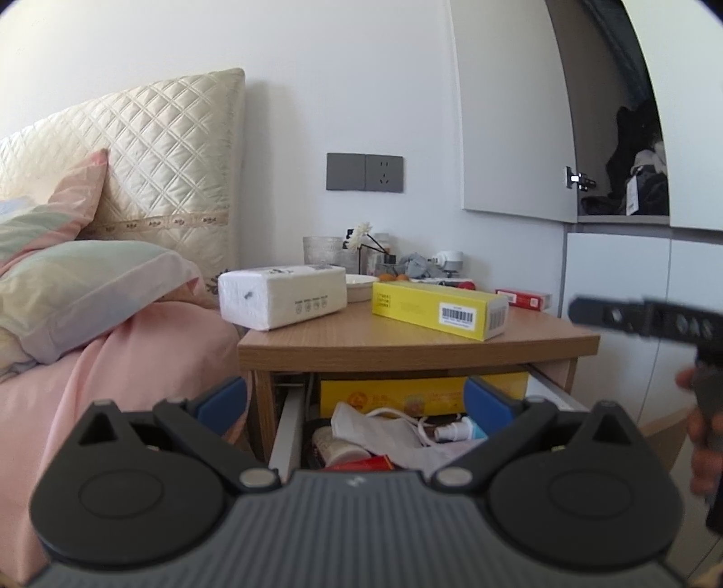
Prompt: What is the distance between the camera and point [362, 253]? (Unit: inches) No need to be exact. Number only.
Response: 27

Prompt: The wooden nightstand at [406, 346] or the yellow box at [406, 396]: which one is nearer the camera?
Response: wooden nightstand

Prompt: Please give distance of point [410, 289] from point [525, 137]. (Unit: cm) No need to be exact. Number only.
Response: 64

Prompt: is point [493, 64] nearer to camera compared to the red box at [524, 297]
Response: No.

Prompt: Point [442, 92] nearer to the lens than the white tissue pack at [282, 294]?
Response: No.

